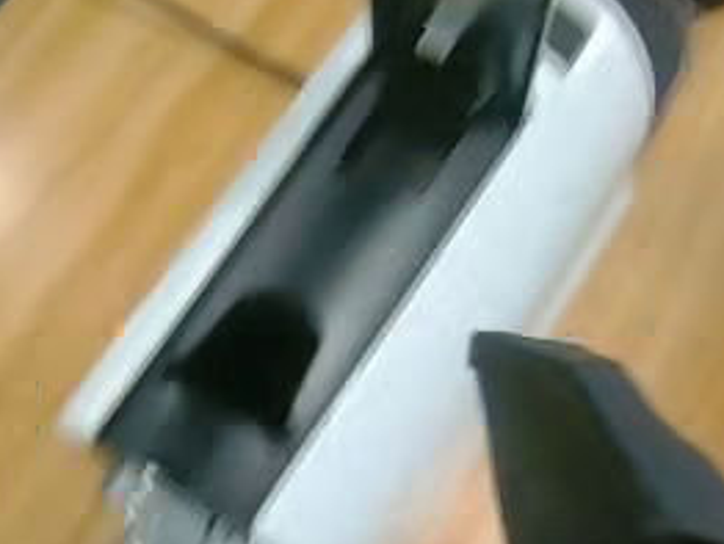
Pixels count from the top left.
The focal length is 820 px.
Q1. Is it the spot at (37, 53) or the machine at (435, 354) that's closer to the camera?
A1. The machine at (435, 354) is nearer.

